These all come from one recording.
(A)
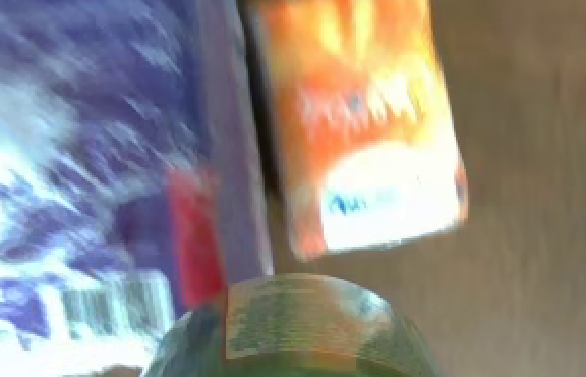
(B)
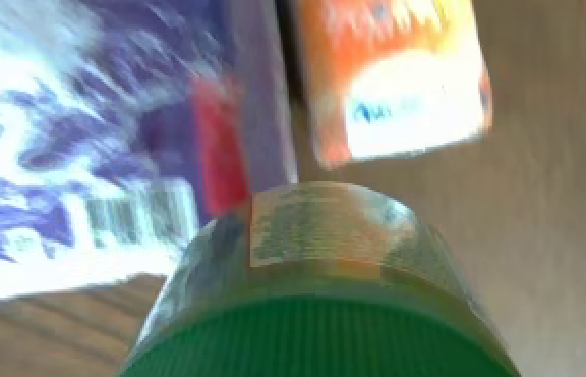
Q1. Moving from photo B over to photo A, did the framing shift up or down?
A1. Up

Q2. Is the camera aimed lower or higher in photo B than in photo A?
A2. Lower

